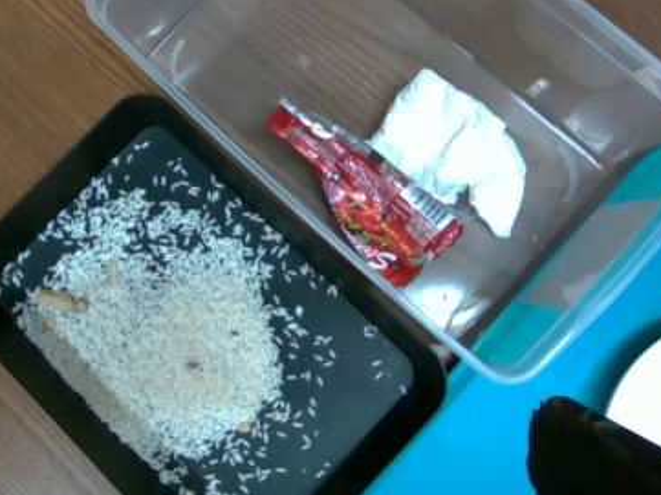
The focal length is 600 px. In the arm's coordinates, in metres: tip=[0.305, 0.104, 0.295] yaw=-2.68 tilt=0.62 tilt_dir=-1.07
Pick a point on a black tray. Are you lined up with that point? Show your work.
Black tray: pixel (140, 114)
Where the gripper would land if lowered vertically: (260, 339)
Gap right in the image: about -0.085 m
Gap up in the image: about 0.153 m
Image right, in the arm's axes = (cos(yaw), sin(yaw)) = (cos(-2.68), sin(-2.68)) = (-0.895, -0.445)
Image up, in the arm's axes = (-sin(yaw), cos(yaw)) = (0.445, -0.895)
Move = gap right * image right + gap up * image up = -0.085 * (-0.895, -0.445) + 0.153 * (0.445, -0.895) = (0.144, -0.099) m
Target = tip + move = (0.305, 0.104) + (0.144, -0.099) = (0.449, 0.005) m
Distance to move = sqrt(0.144^2 + (-0.099)^2) = 0.175 m
Lined up (within 0.02 m)? 0.175 >= 0.02, so no
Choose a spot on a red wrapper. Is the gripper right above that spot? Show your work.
Red wrapper: pixel (400, 226)
Where the gripper would land if lowered vertically: (260, 339)
Gap right in the image: about 0.085 m
Gap up in the image: about 0.069 m
Image right, in the arm's axes = (cos(yaw), sin(yaw)) = (cos(-2.68), sin(-2.68)) = (-0.895, -0.445)
Image up, in the arm's axes = (-sin(yaw), cos(yaw)) = (0.445, -0.895)
Move = gap right * image right + gap up * image up = 0.085 * (-0.895, -0.445) + 0.069 * (0.445, -0.895) = (-0.045, -0.100) m
Target = tip + move = (0.305, 0.104) + (-0.045, -0.100) = (0.260, 0.004) m
Distance to move = sqrt((-0.045)^2 + (-0.100)^2) = 0.110 m
Lined up (within 0.02 m)? 0.110 >= 0.02, so no
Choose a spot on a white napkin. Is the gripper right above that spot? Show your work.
White napkin: pixel (440, 138)
Where the gripper would land if lowered vertically: (260, 339)
Gap right in the image: about 0.112 m
Gap up in the image: about 0.125 m
Image right, in the arm's axes = (cos(yaw), sin(yaw)) = (cos(-2.68), sin(-2.68)) = (-0.895, -0.445)
Image up, in the arm's axes = (-sin(yaw), cos(yaw)) = (0.445, -0.895)
Move = gap right * image right + gap up * image up = 0.112 * (-0.895, -0.445) + 0.125 * (0.445, -0.895) = (-0.045, -0.162) m
Target = tip + move = (0.305, 0.104) + (-0.045, -0.162) = (0.260, -0.058) m
Distance to move = sqrt((-0.045)^2 + (-0.162)^2) = 0.168 m
Lined up (within 0.02 m)? 0.168 >= 0.02, so no
